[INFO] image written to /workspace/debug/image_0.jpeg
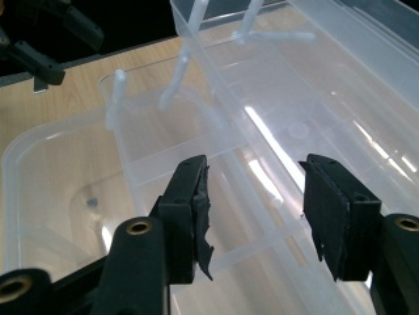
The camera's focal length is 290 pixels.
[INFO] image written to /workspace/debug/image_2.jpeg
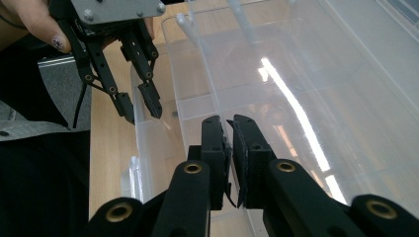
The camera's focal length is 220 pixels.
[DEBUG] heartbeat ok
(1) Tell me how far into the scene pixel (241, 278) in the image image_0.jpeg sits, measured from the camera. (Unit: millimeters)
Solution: 286
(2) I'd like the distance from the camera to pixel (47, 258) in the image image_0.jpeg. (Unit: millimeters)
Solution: 275
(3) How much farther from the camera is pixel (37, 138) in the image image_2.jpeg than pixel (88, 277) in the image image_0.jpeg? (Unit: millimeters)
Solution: 255
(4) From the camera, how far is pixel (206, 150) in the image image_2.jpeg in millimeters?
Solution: 77
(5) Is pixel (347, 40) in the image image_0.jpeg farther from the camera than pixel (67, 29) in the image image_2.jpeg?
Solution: yes
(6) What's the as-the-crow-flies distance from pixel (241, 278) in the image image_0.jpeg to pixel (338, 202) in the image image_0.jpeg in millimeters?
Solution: 241
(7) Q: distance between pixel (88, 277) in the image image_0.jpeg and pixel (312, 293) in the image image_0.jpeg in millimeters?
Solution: 265
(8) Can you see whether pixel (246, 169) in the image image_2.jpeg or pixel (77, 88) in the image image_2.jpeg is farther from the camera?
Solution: pixel (77, 88) in the image image_2.jpeg
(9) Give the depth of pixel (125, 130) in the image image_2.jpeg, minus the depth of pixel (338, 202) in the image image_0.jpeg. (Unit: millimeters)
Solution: 242
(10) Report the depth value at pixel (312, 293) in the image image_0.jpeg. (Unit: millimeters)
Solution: 272
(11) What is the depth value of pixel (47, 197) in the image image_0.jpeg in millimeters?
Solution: 356
